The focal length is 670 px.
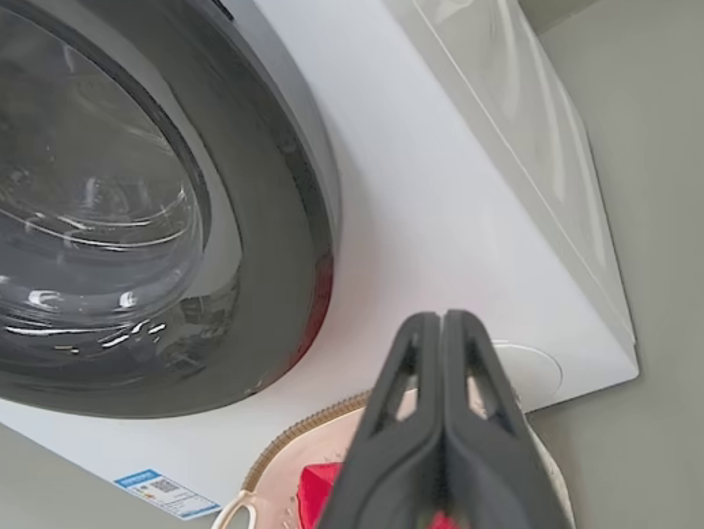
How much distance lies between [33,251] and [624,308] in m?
0.508

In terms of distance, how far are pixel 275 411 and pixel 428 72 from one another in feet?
1.233

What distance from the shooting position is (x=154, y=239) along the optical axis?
55.7 cm

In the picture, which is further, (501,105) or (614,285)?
(614,285)

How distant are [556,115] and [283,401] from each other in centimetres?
38.3

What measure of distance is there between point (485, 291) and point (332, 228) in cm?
13.7

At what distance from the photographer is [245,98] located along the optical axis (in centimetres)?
35.2

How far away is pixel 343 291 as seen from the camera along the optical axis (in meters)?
0.514

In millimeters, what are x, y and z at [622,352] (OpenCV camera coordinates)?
(217, 72, 529)

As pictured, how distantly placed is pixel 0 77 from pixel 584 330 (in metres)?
0.455

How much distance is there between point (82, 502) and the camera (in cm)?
107.9

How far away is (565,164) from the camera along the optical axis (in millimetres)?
603

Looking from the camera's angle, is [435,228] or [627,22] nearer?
[435,228]

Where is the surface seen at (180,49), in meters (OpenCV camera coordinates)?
(-0.086, -0.108, 0.340)

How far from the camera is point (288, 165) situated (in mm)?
381

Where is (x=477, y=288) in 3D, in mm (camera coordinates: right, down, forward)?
(92, 18, 493)

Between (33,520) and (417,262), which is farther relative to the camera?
(33,520)

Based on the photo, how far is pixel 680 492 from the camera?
482mm

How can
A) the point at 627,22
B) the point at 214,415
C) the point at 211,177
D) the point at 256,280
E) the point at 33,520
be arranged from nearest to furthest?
the point at 211,177 → the point at 256,280 → the point at 214,415 → the point at 627,22 → the point at 33,520

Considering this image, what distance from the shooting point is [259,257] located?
447 millimetres

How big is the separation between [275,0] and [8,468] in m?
1.255

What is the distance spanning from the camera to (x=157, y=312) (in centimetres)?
53.8

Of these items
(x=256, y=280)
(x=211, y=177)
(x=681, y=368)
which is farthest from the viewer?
(x=681, y=368)
